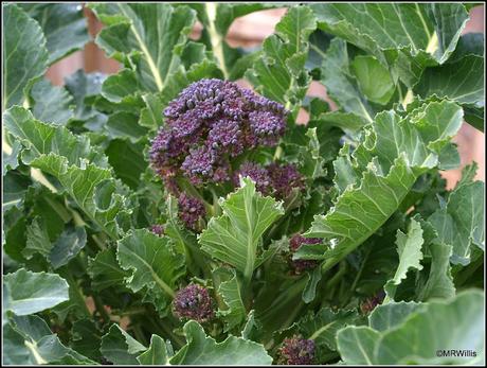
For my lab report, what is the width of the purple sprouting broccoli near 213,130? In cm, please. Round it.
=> Probably around 10 cm.
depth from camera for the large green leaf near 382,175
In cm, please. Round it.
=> Approximately 76 cm.
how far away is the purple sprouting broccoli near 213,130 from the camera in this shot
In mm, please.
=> 806 mm or so.
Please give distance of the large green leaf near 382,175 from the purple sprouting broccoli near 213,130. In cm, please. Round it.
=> Looks like 13 cm.
